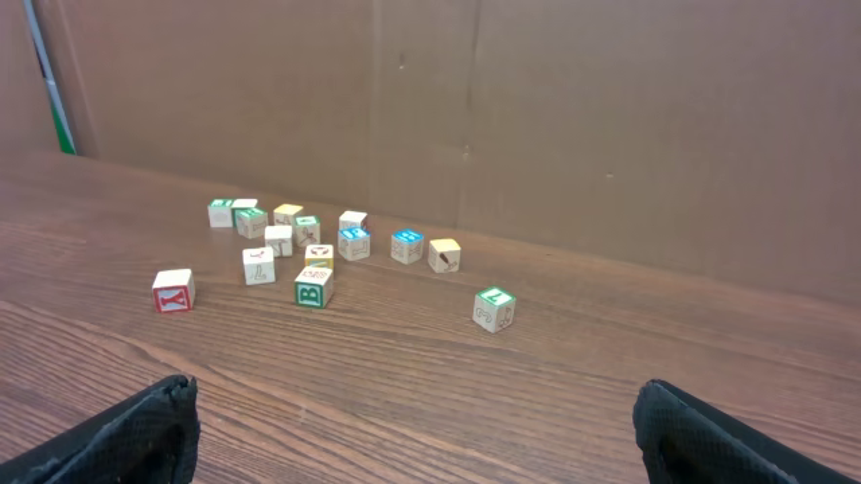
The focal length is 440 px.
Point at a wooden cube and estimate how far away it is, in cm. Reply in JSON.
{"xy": [315, 281], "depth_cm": 43.4}
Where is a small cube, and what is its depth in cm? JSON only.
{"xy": [175, 281], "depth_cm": 41.6}
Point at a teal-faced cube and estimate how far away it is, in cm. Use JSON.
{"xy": [408, 241], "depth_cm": 53.0}
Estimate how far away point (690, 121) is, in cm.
50.7
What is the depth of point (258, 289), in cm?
46.8
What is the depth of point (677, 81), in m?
0.50
